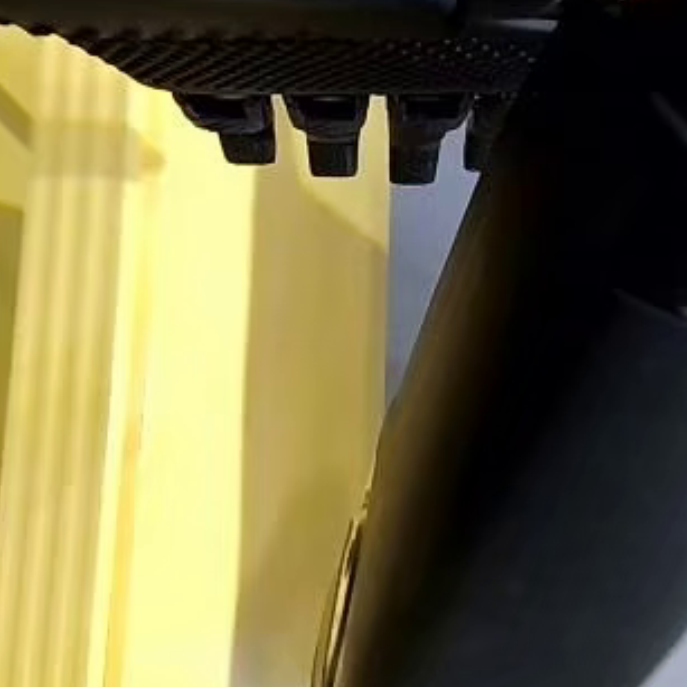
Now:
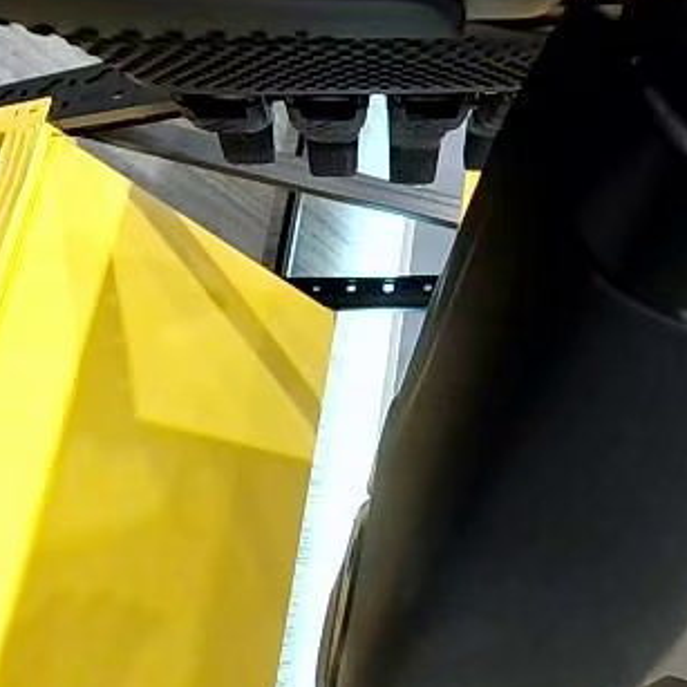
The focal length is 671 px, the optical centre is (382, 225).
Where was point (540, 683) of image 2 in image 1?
on the gripper
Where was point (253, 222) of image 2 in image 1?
out of view
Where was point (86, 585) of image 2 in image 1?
out of view
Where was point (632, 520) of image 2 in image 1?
on the gripper
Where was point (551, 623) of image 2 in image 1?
on the gripper
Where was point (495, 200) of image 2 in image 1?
on the gripper
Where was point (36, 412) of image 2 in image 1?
out of view
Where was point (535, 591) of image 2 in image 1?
on the gripper
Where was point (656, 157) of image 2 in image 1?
on the gripper
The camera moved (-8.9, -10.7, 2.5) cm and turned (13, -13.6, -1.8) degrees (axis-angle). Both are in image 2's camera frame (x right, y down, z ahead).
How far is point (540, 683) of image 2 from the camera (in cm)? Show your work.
In image 1: it moves with the camera, so can't triangulate
Estimated depth ≈ 7.2 cm
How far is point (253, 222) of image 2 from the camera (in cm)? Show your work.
In image 1: out of view, so can't triangulate
Estimated depth ≈ 94.0 cm
